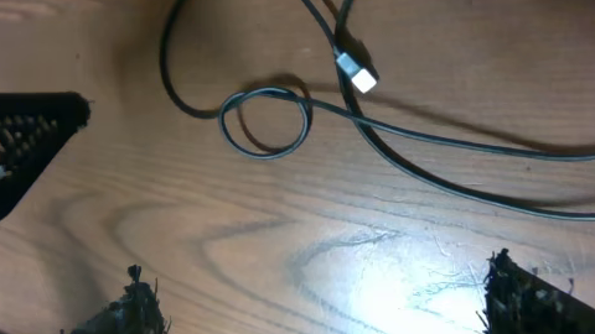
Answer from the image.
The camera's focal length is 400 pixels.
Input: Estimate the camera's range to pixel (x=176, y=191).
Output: Close to 14.3 inches.
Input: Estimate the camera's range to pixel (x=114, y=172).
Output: Close to 15.7 inches.
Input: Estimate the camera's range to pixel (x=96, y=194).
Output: Close to 16.3 inches.
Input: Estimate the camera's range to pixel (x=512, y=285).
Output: Close to 3.2 inches.
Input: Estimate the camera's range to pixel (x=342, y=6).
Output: Close to 10.8 inches.
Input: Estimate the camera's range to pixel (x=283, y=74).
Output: Close to 12.0 inches.
